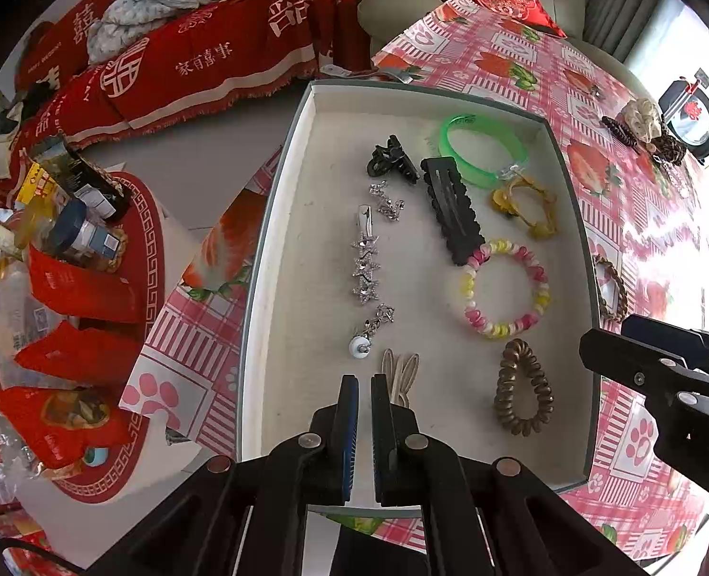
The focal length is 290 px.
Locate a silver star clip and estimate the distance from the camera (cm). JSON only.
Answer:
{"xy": [366, 264], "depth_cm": 17.5}

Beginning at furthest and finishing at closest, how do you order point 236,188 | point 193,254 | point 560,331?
point 236,188 → point 193,254 → point 560,331

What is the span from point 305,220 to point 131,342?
1.180 feet

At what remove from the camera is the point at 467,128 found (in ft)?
0.706

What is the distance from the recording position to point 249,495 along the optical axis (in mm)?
61

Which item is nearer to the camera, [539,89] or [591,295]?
[591,295]

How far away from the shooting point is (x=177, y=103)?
0.797 meters

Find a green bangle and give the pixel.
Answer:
(482, 150)

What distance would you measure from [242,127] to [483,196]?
102.7 centimetres

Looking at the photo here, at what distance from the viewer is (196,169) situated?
2.885ft

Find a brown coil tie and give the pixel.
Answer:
(523, 387)

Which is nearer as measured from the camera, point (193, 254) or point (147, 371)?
point (147, 371)

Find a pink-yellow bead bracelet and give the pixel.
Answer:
(506, 288)

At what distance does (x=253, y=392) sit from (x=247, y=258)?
87mm

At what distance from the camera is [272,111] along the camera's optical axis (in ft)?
3.037

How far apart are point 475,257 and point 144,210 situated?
572 mm

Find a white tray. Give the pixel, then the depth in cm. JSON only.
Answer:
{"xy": [287, 230], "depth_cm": 19.2}

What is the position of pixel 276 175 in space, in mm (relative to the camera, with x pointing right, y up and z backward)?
(-48, 69, -167)

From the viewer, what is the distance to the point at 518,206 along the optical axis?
19.2 centimetres

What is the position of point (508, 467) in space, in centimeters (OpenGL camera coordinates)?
(4.0, -4.7, -5.9)

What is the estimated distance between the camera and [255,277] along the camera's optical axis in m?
0.150

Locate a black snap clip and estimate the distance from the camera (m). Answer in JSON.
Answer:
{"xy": [451, 211], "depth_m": 0.184}

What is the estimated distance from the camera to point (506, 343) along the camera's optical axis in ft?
0.540
